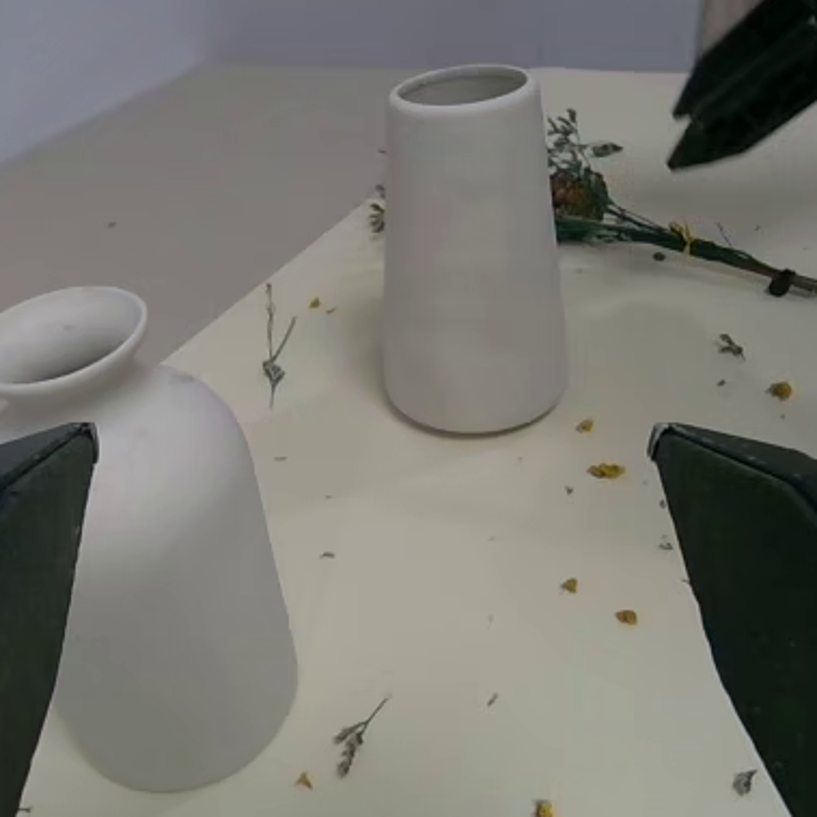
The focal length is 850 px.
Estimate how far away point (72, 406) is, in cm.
19.1
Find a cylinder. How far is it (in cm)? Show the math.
Position in the image: (473, 289)
Endpoints: (475, 65), (475, 432)
Size in pixels = 432 - 65 = 367 px
Physical size: about 14.3 cm
Distance = focal length * physical size / size in pixels = 850 * 14.3 / 367 = 33.1 cm
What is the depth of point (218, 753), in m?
0.240
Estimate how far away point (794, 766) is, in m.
0.077
